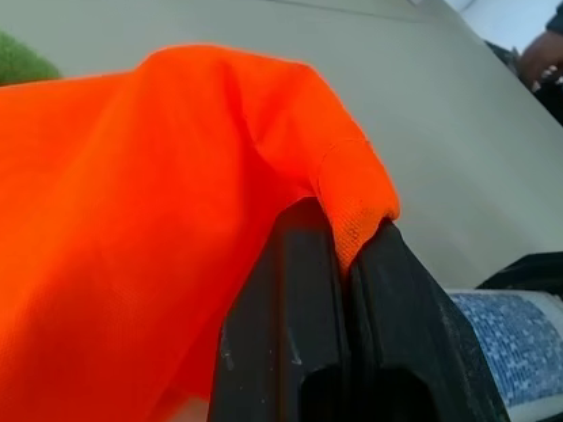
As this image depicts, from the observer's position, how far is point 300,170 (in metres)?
0.092

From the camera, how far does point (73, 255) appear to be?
97 mm

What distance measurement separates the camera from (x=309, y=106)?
0.094 meters

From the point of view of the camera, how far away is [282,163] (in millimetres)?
96

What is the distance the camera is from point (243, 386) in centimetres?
6.1

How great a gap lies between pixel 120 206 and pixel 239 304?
0.041m

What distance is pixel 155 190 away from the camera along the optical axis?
0.101 metres

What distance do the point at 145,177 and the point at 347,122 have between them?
39 millimetres

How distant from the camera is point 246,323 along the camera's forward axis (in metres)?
0.067

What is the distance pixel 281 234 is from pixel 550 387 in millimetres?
134

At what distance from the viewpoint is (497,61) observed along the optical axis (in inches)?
31.89

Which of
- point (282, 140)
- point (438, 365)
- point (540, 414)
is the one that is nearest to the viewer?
point (438, 365)

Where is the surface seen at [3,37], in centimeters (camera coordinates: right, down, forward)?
(-10.5, -6.5, 19.5)

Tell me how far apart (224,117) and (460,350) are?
0.060m

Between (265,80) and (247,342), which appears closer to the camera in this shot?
(247,342)

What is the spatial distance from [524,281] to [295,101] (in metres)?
0.157

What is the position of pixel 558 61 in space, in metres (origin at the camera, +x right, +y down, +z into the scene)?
(0.471, -0.255, 0.897)

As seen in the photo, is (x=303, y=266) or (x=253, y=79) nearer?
(x=303, y=266)

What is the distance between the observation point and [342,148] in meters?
0.085

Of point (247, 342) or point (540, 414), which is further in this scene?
point (540, 414)

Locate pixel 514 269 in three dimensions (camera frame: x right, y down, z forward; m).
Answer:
(0.092, 0.023, 0.213)

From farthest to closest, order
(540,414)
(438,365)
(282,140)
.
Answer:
1. (540,414)
2. (282,140)
3. (438,365)
